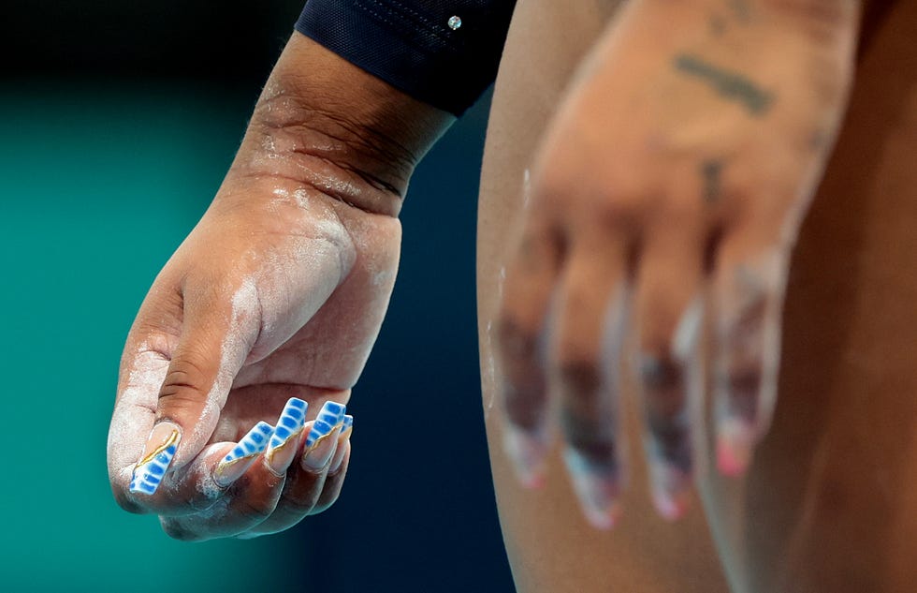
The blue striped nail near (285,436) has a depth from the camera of 20 in.
